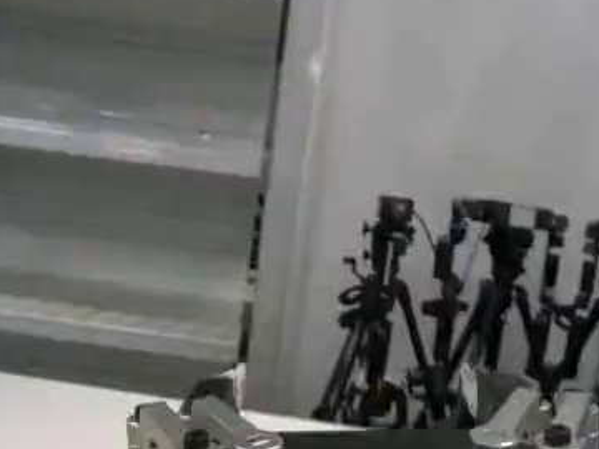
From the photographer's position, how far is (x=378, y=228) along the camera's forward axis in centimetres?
116.5

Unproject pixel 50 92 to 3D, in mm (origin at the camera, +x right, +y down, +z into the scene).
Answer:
(-647, -342, 1524)

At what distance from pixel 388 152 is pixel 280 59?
0.701 metres

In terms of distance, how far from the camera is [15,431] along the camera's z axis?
0.497m

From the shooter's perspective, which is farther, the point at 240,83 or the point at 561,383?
the point at 240,83

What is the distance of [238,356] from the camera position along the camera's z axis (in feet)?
3.169

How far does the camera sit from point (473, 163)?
1.577 m

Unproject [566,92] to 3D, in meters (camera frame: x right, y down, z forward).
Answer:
(0.764, -0.378, 1.542)

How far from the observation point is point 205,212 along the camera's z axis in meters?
1.448

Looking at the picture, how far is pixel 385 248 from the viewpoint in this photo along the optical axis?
1146 millimetres

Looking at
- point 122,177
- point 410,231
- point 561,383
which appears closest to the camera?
point 410,231

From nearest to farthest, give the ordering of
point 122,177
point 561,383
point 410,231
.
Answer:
1. point 410,231
2. point 561,383
3. point 122,177

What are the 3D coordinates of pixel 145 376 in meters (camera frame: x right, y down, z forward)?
(-0.400, 0.399, 1.451)

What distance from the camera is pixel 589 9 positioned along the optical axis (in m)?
1.524

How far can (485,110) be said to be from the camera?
1.567m

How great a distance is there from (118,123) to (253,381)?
76.1 centimetres

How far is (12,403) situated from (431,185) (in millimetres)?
1263

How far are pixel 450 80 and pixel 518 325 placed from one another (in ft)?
2.373

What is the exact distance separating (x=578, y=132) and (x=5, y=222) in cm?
159.5

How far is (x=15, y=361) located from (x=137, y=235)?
464 mm

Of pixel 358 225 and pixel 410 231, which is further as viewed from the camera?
pixel 358 225

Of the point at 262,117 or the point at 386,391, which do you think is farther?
the point at 262,117

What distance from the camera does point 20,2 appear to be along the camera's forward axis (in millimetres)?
1378
